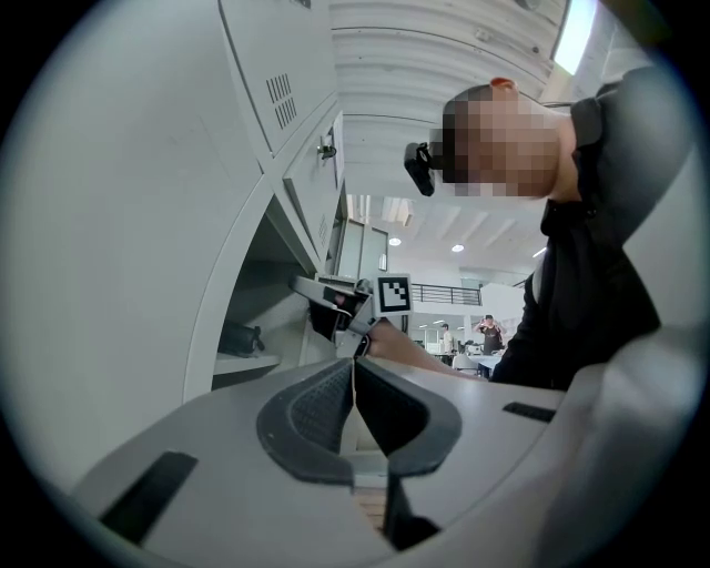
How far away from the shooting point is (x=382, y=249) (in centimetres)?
87.8

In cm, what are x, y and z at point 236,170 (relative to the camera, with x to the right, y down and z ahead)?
(-10.3, -9.8, 11.3)

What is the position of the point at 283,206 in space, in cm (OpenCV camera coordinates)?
(-9.6, -10.2, 20.7)

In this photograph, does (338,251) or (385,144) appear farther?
(385,144)

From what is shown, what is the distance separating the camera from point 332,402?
0.08 metres

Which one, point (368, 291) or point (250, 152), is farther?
point (368, 291)

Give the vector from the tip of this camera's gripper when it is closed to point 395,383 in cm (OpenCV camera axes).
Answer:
(1.2, -0.5, -3.9)

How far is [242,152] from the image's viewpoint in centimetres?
11.2

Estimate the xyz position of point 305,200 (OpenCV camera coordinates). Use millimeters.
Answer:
(-83, -139, 262)

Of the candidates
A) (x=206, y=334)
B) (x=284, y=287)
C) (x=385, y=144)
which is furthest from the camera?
(x=385, y=144)

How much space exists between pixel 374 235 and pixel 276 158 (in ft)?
2.48

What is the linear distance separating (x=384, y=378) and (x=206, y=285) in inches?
5.47

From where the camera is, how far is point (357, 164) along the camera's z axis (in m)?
1.56

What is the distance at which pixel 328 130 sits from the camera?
0.30 m

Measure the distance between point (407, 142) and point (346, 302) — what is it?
1730 mm

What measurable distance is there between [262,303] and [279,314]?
60 mm

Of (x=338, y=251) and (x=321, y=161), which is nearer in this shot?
(x=321, y=161)

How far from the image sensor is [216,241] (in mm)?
110

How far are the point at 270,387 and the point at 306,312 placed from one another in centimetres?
32.5

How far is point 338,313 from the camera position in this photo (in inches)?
9.43

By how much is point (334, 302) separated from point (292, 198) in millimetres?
168

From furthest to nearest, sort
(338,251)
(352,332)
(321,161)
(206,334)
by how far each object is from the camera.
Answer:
(338,251)
(321,161)
(352,332)
(206,334)

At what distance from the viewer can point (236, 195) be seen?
122 mm

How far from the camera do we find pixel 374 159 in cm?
146.0

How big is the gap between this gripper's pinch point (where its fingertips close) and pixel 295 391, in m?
0.06

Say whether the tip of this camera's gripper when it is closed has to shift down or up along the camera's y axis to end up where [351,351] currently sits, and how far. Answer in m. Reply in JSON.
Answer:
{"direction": "down", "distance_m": 0.051}

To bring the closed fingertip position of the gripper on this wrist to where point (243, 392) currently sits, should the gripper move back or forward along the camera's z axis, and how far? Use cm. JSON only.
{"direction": "back", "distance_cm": 5.0}
